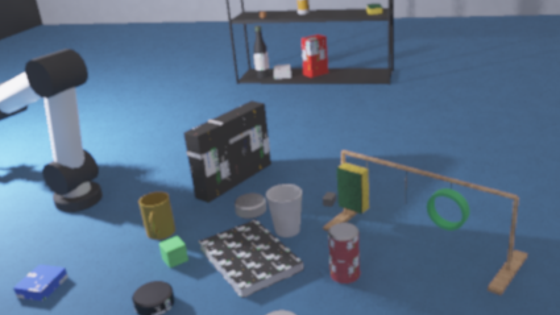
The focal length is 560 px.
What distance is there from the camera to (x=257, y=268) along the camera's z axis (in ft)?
4.14

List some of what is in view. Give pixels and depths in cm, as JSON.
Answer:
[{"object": "cube", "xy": [173, 252], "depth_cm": 132.4}, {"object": "box", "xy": [228, 150], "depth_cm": 161.6}, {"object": "sponge", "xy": [353, 187], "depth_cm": 135.3}, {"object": "can", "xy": [249, 206], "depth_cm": 149.3}]

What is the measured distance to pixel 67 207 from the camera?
1.61 meters

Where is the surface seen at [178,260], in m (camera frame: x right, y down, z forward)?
(-0.239, 0.245, 1.339)

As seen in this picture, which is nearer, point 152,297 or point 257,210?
point 152,297

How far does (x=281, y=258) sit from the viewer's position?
1.28m

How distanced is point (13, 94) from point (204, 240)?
27.35 inches

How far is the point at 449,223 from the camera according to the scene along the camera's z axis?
4.051 ft

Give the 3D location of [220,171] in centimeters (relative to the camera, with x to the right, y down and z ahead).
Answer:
(-16.8, 4.3, 160.9)

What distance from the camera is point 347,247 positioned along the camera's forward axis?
1170mm

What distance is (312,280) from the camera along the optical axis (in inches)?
48.87

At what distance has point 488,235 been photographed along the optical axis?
1.33m

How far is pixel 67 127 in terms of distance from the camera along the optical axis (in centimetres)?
152.6

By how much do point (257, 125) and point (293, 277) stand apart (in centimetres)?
57.8

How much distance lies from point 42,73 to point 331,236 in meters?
0.82

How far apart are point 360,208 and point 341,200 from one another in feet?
0.19
